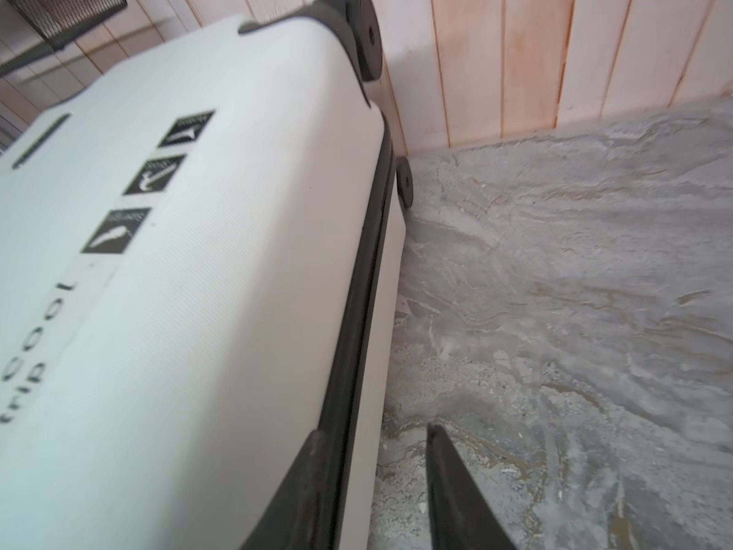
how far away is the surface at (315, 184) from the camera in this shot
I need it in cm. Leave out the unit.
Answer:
14.4
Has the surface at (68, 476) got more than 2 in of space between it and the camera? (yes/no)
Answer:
Yes
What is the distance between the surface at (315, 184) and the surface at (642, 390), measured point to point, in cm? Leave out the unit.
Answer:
25.9
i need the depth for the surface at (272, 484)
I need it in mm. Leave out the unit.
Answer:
108
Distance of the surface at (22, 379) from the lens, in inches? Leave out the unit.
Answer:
3.9
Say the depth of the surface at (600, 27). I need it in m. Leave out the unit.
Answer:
0.318
